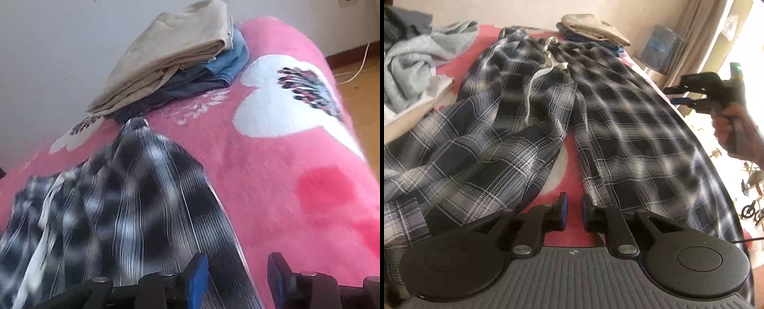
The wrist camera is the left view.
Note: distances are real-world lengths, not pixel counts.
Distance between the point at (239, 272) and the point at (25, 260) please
~0.288 meters
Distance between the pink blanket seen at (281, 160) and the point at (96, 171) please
~0.242 meters
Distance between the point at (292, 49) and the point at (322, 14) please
~0.855 meters
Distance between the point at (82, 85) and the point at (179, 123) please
~1.158 meters
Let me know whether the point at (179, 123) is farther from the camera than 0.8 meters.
no
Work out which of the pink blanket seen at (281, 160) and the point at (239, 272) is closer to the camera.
the point at (239, 272)
